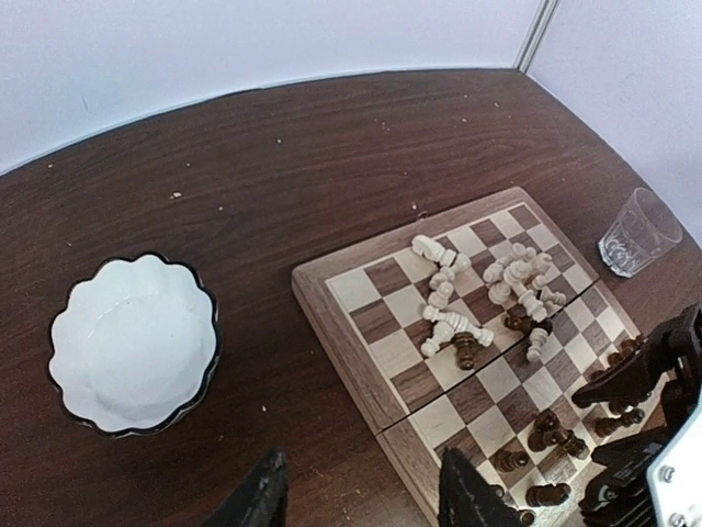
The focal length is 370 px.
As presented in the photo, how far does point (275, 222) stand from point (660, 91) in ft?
2.397

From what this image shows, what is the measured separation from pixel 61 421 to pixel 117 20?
0.442 metres

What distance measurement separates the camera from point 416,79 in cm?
56.7

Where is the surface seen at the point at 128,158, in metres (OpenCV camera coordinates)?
(-0.279, -0.138, 0.369)

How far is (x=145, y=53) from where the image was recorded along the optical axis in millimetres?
366

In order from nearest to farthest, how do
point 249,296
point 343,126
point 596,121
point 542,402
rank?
1. point 542,402
2. point 249,296
3. point 343,126
4. point 596,121

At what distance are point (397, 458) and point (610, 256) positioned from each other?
0.362m

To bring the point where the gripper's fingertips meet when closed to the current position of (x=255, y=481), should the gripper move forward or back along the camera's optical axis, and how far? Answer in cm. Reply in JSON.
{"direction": "back", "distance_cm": 2.0}

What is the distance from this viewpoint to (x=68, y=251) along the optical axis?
28.9cm

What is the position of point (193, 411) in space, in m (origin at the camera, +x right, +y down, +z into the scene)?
(-0.123, 0.101, 0.241)

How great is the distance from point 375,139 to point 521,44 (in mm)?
558

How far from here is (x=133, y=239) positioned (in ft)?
1.020

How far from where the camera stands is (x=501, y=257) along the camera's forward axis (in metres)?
0.336

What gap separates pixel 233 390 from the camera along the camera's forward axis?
0.256 metres

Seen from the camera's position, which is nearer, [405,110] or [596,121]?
[405,110]

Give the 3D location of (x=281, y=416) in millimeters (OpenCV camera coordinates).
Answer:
(-58, 103, 252)

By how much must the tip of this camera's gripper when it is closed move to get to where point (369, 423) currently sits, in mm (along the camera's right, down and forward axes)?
(4, 52, 154)

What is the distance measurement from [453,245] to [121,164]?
1.264 ft

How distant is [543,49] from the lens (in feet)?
2.229

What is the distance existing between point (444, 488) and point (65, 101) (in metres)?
0.568

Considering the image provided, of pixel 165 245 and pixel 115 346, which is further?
pixel 165 245

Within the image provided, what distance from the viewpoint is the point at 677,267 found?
43.1 cm

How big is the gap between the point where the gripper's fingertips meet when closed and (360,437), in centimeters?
17.3

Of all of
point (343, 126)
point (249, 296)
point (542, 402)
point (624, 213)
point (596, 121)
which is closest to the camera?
point (542, 402)

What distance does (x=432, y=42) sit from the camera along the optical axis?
1.925 ft

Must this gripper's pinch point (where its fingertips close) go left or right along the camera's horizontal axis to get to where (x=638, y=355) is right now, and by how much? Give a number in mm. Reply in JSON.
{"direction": "right", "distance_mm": 158}

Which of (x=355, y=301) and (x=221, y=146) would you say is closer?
(x=355, y=301)
